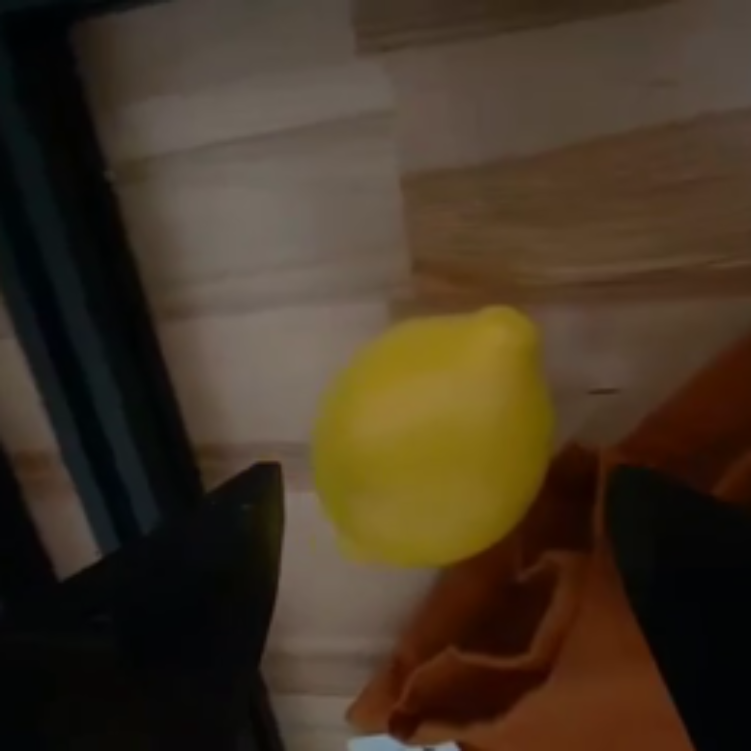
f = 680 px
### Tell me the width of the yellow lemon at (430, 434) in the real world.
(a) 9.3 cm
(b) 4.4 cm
b

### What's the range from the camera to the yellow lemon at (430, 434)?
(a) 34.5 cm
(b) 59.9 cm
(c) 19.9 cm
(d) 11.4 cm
d

